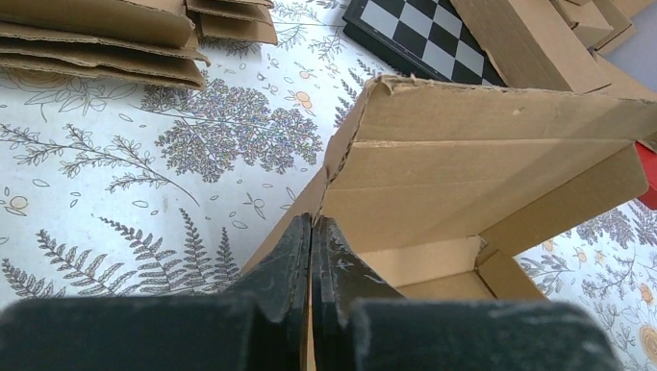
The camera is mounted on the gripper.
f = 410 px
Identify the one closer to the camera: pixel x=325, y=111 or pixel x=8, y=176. Pixel x=8, y=176
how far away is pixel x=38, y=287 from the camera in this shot Approx. 20.0 cm
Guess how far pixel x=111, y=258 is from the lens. Approx. 22.0 cm
